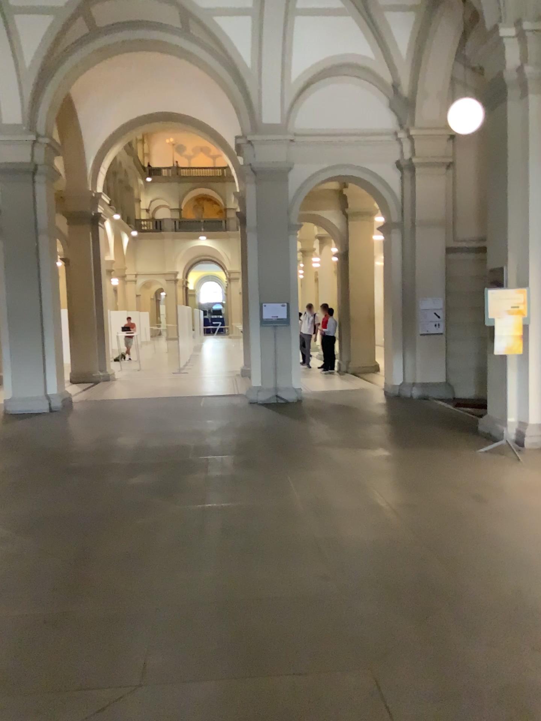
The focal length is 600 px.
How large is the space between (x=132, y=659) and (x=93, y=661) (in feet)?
0.60

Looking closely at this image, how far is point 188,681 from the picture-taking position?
2611 mm

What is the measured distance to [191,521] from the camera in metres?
4.62

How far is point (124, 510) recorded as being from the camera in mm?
4879

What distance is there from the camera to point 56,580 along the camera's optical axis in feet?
12.0

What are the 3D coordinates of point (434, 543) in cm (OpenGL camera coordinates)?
(112, -129, -405)

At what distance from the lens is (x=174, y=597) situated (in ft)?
11.1

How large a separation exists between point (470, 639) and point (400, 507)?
6.34 ft

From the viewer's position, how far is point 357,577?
3582 millimetres

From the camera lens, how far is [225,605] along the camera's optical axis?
10.8 ft

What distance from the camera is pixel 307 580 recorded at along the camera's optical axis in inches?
140

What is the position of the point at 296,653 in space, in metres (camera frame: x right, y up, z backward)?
(0.12, -1.41, -2.81)

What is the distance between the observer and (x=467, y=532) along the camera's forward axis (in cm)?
423

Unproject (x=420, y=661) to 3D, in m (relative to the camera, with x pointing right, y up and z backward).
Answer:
(0.68, -1.41, -2.71)
